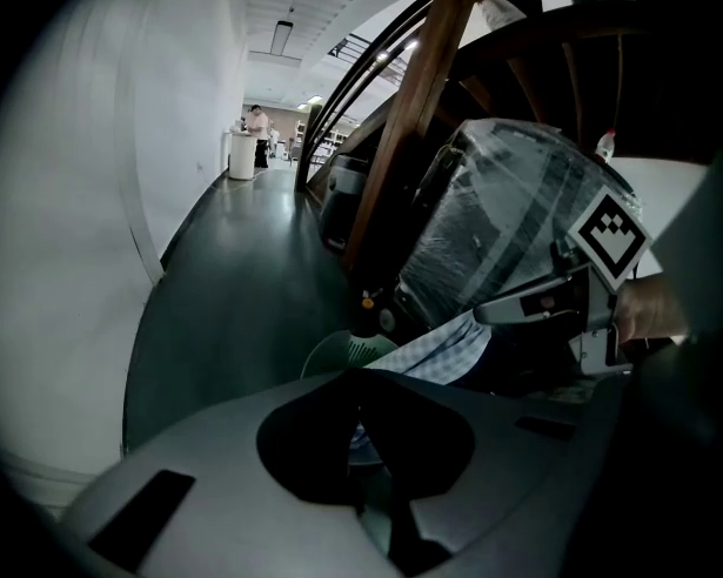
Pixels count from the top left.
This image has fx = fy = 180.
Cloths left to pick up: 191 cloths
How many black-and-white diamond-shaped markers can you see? One
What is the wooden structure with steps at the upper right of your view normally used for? Going up and down between floors
Depth reading at the point at 287,220, in meters? Tell me briefly. 1.567m, roughly.
What is the depth value of the spot seen at 336,355, in meters? Tell me briefly. Maybe 0.573m.
How much distance lies between the spot seen at 336,355 and the point at 313,256, point to point, in meters? Tell me briefly. About 0.859m, straight-line.
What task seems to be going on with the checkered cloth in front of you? A checkered cloth is being handled with a gripper, perhaps to put it into the container below.
From where this photo was taken, how far away is the point at 313,256, in meters? Tell me briefly. That's 1.248m.
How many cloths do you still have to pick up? 191 cloths
